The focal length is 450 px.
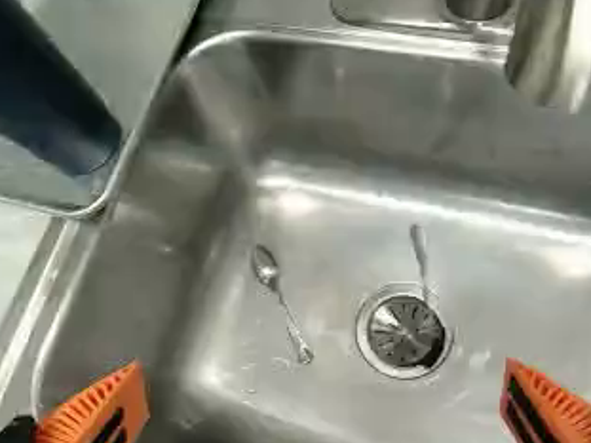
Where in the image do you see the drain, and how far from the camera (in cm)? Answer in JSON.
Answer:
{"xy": [401, 337], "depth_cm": 52.5}

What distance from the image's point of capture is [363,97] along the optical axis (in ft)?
1.565

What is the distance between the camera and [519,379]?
0.157 meters

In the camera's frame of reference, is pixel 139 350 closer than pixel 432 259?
Yes

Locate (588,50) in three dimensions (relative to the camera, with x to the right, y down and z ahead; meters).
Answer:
(0.108, -0.063, 0.170)

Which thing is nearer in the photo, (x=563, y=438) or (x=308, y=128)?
(x=563, y=438)

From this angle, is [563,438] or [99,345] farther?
[99,345]

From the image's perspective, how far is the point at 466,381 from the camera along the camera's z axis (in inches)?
19.25

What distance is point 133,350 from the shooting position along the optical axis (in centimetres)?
45.2

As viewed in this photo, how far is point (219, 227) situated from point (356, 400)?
0.266 m

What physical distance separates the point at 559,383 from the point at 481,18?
376 millimetres

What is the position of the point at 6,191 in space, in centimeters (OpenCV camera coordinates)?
(-26.0, -2.6, 42.8)

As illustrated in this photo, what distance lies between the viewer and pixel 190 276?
537 mm

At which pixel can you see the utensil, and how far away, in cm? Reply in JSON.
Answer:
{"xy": [420, 253], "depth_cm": 55.3}

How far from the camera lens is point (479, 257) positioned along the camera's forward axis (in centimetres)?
53.8

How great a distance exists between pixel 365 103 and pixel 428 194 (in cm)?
14.8

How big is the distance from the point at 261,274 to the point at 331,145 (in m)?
0.180

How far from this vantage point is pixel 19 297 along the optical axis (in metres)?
0.384

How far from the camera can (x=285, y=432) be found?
504 millimetres
